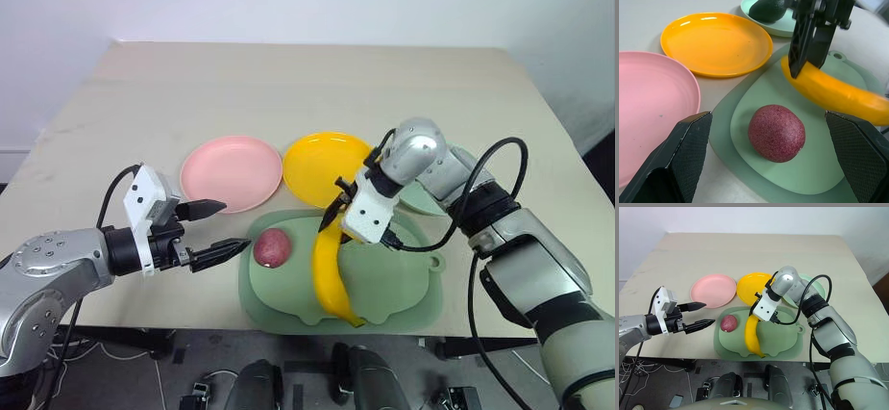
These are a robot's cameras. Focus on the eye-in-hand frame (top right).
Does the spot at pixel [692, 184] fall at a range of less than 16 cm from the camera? Yes.
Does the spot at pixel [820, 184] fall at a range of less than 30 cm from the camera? Yes.
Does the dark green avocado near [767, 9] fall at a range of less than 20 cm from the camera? No.
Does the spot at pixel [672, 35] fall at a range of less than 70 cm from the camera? Yes.
